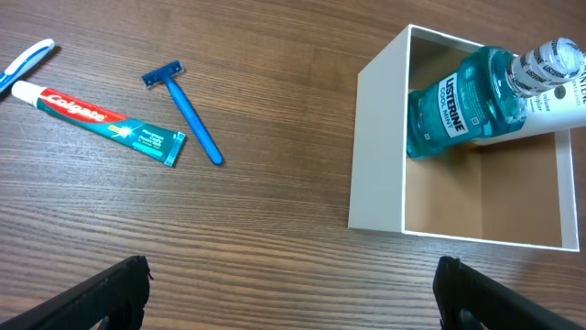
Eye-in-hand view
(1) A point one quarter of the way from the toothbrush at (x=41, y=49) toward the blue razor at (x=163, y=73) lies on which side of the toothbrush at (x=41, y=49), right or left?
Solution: right
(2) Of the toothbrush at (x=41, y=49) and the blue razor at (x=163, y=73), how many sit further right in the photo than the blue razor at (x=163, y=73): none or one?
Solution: none
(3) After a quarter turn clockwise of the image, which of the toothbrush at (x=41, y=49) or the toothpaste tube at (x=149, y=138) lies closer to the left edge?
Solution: the toothpaste tube
